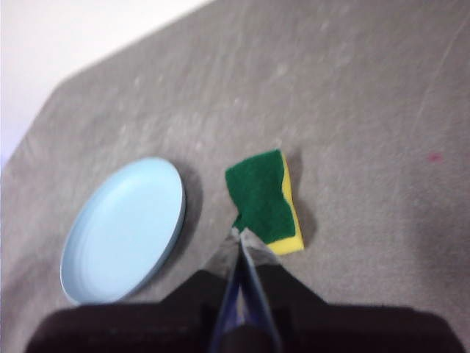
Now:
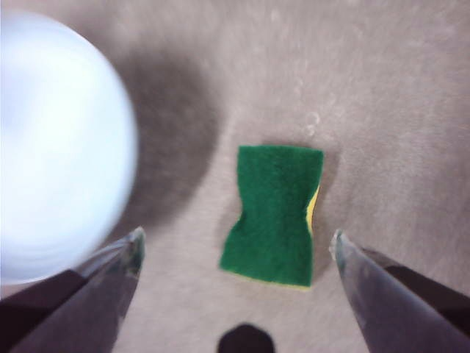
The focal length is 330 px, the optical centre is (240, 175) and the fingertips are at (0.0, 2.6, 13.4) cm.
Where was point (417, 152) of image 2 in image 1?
[351, 131]
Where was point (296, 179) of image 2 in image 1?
[266, 171]
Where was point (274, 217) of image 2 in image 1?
[257, 199]
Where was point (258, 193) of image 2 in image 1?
[243, 190]
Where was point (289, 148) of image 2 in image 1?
[257, 156]
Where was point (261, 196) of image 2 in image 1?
[245, 191]
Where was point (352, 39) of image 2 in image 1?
[288, 91]
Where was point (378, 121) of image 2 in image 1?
[319, 125]
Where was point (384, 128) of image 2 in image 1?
[324, 127]
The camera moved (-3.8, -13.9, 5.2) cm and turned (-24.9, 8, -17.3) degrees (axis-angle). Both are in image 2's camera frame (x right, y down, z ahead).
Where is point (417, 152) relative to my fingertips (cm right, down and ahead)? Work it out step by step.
Same point in image 1: (351, 131)
Lens distortion: small
Corrected for the turn = (351, 131) rotated by (24.9, -8, 17.3) degrees = (346, 8)
Disparity in y = 8 - 152 = -144 px
Pixels from centre = 8 - 175 = -167 px
Depth = (focal length * move down - pixels from centre * move ahead) / disparity = (330 * (-13.9) - (-167) * 5.2) / (-144) = (-4587 - (-868.4)) / (-144) = -3718.6 / (-144) = 25.8 cm
Right of the camera = (x - centre x) * depth / focal length = (417 - 240) * 25.8 / 330 = 13.8 cm
Down from the camera = (y - centre y) * depth / focal length = (152 - 175) * 25.8 / 330 = -1.8 cm
Offset = (right, down, depth) - fingertips = (13.8, -1.8, 25.8) - (0.0, 2.6, 13.4) = (13.8, -4.4, 12.4) cm
Is that point where the fingertips would close? no
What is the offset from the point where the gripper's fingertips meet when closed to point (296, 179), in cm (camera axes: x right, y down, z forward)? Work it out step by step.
Same point in image 1: (266, 171)
Lens distortion: small
Corrected for the turn = (266, 171) rotated by (24.9, -8, 17.3) degrees = (243, 21)
Disparity in y = 21 - 179 = -158 px
Pixels from centre = 21 - 175 = -154 px
Depth = (focal length * move down - pixels from centre * move ahead) / disparity = (330 * (-13.9) - (-154) * 5.2) / (-158) = (-4587 - (-800.8)) / (-158) = -3786.2 / (-158) = 24.0 cm
Right of the camera = (x - centre x) * depth / focal length = (296 - 240) * 24.0 / 330 = 4.1 cm
Down from the camera = (y - centre y) * depth / focal length = (179 - 175) * 24.0 / 330 = 0.3 cm
Offset = (right, down, depth) - fingertips = (4.1, 0.3, 24.0) - (0.0, 2.6, 13.4) = (4.1, -2.3, 10.6) cm
Is that point where the fingertips would close? no
